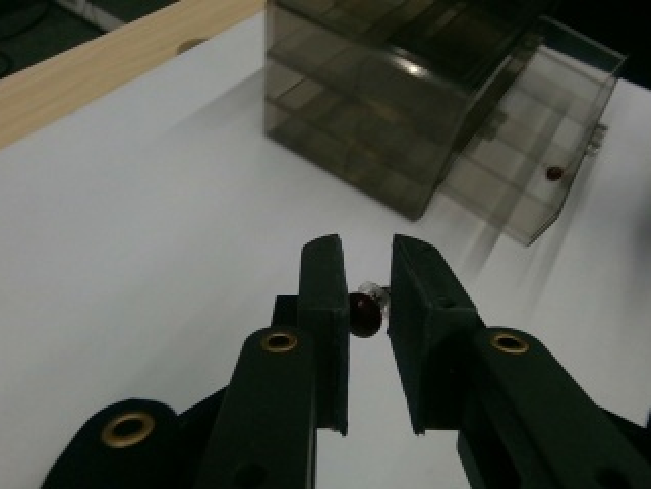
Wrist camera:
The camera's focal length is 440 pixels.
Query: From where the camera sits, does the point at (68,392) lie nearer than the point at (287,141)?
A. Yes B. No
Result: A
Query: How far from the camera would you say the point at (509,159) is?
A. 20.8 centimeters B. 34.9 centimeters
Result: B
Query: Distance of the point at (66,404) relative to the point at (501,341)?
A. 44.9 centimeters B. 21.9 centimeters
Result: B
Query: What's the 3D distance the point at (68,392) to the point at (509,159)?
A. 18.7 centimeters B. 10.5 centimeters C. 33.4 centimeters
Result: C
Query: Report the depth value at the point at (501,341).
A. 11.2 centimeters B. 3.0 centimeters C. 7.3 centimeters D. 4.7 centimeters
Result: C
